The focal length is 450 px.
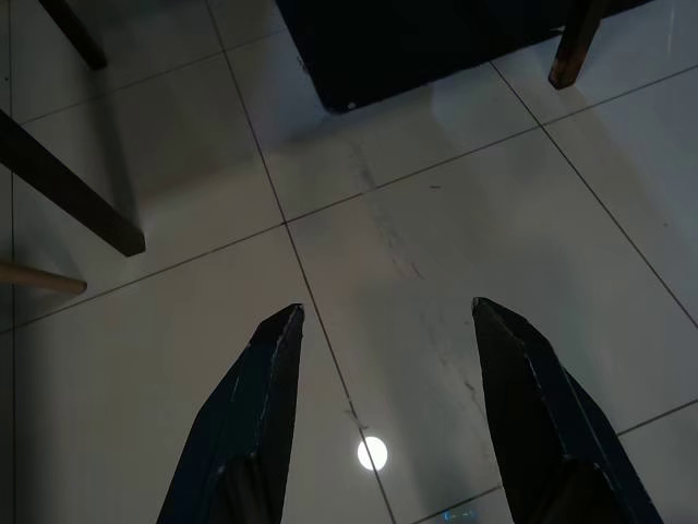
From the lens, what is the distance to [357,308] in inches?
29.16

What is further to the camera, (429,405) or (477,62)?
(477,62)

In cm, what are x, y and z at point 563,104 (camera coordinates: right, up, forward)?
(41.8, 30.4, 87.6)

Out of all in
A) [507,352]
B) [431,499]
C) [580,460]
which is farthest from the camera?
[431,499]

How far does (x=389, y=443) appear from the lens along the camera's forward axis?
0.64 m

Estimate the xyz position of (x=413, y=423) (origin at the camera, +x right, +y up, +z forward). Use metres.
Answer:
(0.090, -0.240, 0.647)

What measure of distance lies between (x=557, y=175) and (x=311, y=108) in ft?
1.66

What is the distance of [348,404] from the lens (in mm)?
669

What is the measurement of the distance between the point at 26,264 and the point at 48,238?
62mm

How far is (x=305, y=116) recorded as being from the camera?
931mm

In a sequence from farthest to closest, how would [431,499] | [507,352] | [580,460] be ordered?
1. [431,499]
2. [507,352]
3. [580,460]

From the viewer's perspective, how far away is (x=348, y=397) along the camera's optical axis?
0.67 m

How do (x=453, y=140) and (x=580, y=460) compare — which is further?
(x=453, y=140)

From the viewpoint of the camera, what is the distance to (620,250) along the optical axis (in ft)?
2.43

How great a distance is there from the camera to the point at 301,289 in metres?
0.77

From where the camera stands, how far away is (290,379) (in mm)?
94

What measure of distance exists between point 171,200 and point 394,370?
0.54 m

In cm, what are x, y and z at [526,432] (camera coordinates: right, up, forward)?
(3.2, -3.2, 8.0)

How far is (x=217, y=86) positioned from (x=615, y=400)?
96.6 cm

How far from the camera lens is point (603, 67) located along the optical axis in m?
0.90

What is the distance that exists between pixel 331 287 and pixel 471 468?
350 mm

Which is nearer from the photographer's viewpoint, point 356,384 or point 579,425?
point 579,425

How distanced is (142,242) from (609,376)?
2.688 ft
